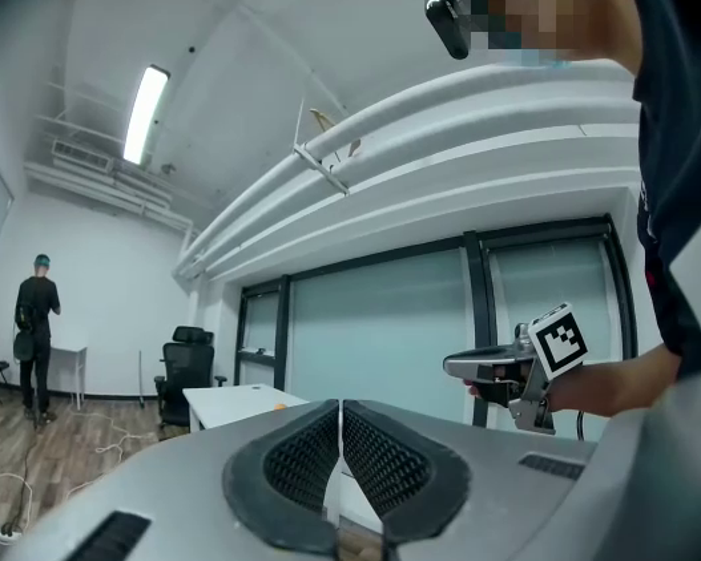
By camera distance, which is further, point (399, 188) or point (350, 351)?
point (350, 351)

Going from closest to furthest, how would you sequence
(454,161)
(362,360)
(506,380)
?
1. (506,380)
2. (454,161)
3. (362,360)

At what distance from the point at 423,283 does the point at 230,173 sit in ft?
9.70

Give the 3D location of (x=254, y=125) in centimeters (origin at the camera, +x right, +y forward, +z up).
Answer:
(-104.8, 186.8, 179.1)

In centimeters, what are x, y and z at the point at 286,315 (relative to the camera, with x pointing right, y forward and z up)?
(-65.6, 197.1, -35.7)

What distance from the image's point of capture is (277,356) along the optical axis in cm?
182.6

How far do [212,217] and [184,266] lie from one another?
127.7 cm

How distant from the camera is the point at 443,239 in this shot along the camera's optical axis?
1.28 m

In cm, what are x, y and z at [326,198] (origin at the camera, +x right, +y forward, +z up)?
(-16.4, 137.4, 58.0)

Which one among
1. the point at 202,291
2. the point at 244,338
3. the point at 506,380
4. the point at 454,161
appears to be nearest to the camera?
the point at 506,380

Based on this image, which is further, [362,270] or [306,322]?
[306,322]

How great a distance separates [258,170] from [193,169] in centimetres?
99.8

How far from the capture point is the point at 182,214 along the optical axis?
112.46 inches

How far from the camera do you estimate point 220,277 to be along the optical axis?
99.80 inches

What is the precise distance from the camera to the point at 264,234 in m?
1.76

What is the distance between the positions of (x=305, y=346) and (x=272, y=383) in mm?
688

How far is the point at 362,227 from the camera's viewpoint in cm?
129.2

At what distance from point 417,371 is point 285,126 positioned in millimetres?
2727

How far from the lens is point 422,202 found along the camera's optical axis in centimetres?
110.1

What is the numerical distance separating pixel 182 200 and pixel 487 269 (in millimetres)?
4071

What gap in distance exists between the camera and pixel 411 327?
1.32 metres

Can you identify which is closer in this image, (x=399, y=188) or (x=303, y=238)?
(x=399, y=188)

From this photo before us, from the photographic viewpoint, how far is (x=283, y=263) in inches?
68.70
